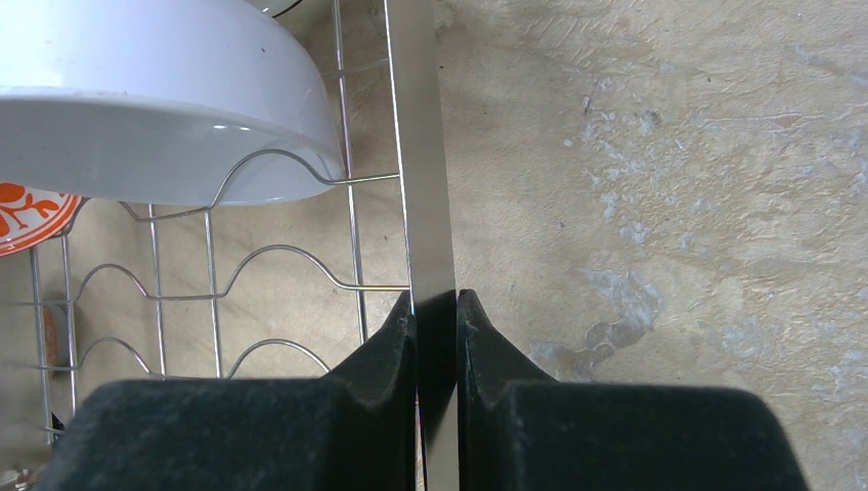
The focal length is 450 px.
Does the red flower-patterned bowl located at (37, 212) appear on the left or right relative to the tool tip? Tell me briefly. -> Left, that's it.
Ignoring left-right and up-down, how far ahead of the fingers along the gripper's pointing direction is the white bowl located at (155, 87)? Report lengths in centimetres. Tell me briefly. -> 1 centimeter more.
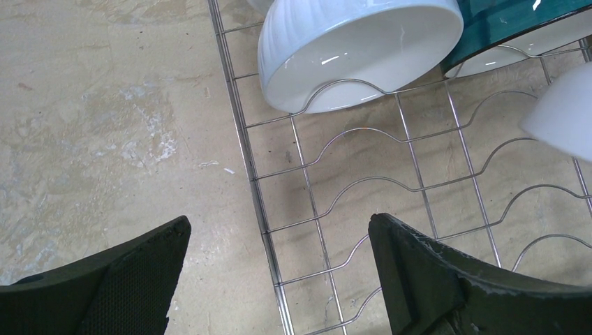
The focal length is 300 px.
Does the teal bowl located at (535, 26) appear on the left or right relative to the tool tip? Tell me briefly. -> Right, that's it.
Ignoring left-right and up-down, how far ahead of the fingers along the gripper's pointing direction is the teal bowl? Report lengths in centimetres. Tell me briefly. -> 8 centimeters more.
